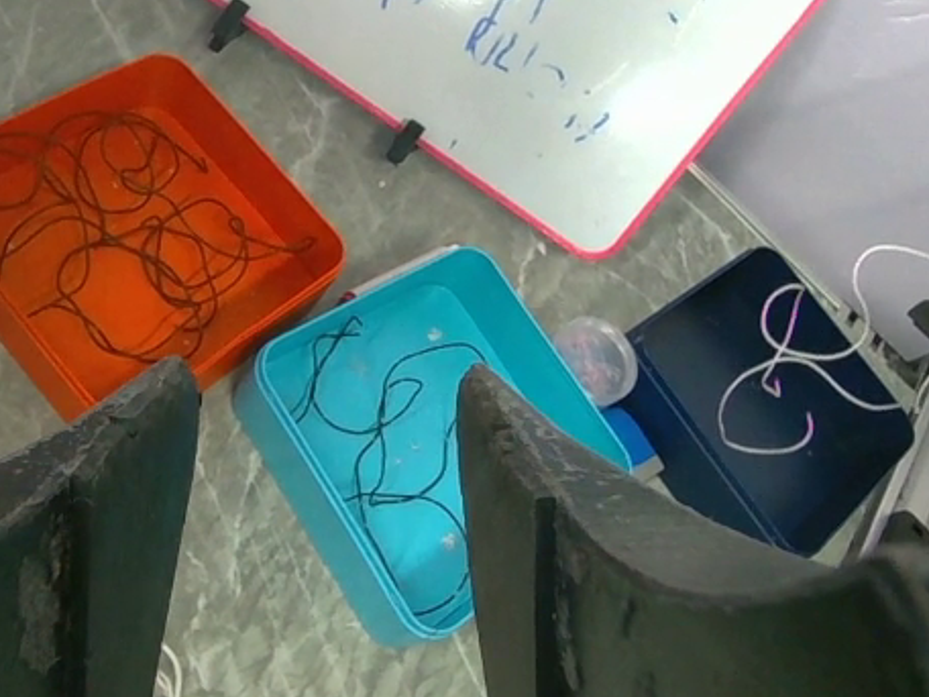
Q: Along the tool's pointing axis, how far past the tip is the teal bin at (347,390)? Give it in cm.
A: 21.3cm
Q: Is the orange tray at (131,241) leftward or rightward of the gripper?
A: Left
Q: How much reach is still needed along the approach axis to get level with the orange tray? Give it in cm.
A: 27.9cm
